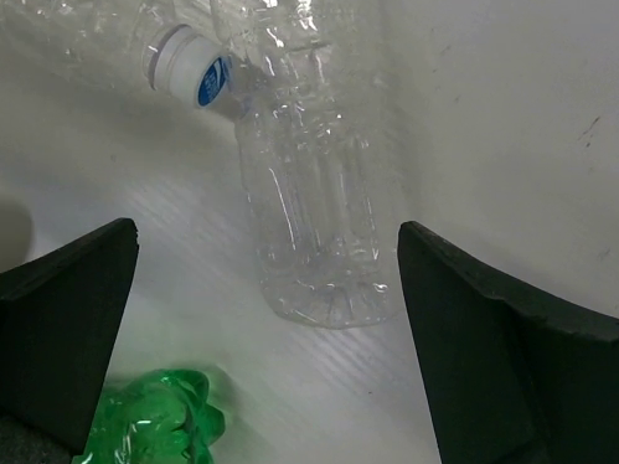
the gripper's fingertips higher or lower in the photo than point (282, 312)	higher
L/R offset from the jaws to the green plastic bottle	2 inches to the left
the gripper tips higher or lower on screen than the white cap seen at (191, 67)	lower
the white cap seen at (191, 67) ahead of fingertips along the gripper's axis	3 inches
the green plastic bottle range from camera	9 inches
